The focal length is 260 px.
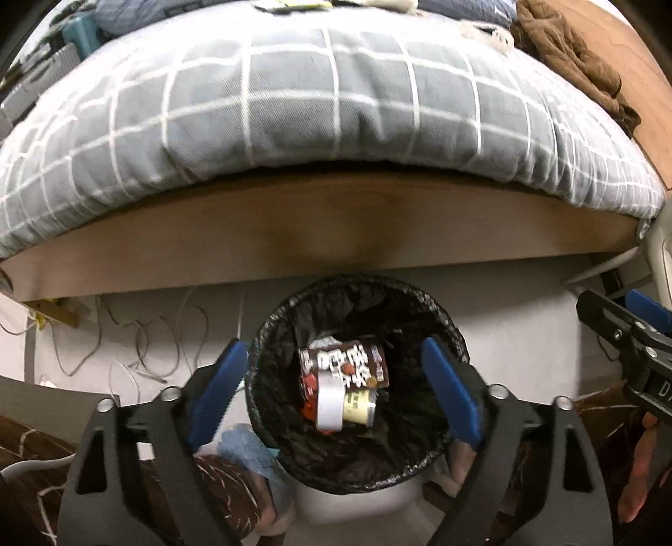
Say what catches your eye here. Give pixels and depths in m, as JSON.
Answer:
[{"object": "brown packet", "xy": [348, 364], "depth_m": 0.436}, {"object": "black-lined trash bin", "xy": [357, 474], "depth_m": 0.249}, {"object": "grey checked duvet", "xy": [328, 105], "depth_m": 0.115}]

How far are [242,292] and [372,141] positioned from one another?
1.668 ft

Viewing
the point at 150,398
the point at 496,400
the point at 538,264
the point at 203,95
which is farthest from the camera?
the point at 538,264

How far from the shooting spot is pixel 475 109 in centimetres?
12.2

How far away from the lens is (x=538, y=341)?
56.1 cm

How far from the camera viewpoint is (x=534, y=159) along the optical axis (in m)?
0.141

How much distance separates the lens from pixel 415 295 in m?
0.325

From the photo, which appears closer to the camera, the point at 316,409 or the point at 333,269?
the point at 333,269

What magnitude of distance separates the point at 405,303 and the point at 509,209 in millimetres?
184

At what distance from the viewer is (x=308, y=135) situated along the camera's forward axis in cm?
12.4

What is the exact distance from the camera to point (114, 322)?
1.679ft

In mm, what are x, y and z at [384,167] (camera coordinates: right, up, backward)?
(40, 85, -187)

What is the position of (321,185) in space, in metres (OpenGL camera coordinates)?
(-0.009, 0.068, -0.185)

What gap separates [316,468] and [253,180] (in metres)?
0.311

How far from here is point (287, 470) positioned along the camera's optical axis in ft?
0.756

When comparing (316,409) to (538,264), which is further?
(538,264)

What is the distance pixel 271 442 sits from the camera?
244 millimetres

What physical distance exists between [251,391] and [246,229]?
0.179 m
